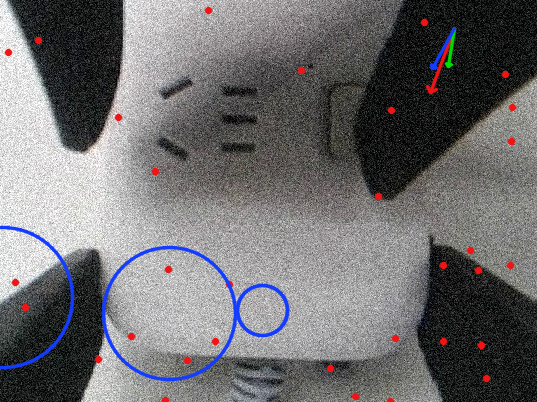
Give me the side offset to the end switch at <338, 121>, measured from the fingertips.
right by 1.5cm
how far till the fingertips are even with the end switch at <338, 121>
0.9cm
